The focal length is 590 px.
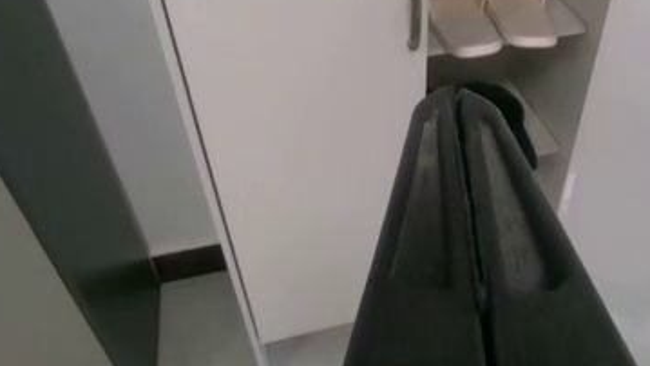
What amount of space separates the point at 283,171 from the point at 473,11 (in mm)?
298

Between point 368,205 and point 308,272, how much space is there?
134 mm

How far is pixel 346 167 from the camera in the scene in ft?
2.211

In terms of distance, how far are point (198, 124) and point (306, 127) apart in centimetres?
10.6

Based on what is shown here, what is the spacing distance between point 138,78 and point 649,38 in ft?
2.176

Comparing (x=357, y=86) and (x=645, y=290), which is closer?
(x=357, y=86)

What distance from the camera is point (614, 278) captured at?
84.6cm

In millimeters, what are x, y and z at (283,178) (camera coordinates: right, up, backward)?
(-44, 6, -669)

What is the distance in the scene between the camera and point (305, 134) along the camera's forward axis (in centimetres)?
63.0

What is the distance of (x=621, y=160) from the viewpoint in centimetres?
71.0

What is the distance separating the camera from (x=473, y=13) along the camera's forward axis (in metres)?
0.698

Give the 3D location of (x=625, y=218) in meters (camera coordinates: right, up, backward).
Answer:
(0.401, -0.049, -0.765)

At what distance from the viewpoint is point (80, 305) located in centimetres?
76.0

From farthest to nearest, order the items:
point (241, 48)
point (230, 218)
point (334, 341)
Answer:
point (334, 341), point (230, 218), point (241, 48)

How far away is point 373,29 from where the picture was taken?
1.825 ft

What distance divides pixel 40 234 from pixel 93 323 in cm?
16.9

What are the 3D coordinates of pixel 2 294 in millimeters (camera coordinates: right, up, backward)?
(-349, -119, -723)

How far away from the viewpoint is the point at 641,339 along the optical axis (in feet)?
3.215

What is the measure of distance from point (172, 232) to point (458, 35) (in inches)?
25.25

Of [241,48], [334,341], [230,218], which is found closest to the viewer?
[241,48]

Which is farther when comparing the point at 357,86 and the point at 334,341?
the point at 334,341

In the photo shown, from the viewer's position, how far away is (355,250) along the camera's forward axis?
778mm

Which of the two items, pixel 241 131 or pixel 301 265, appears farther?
pixel 301 265
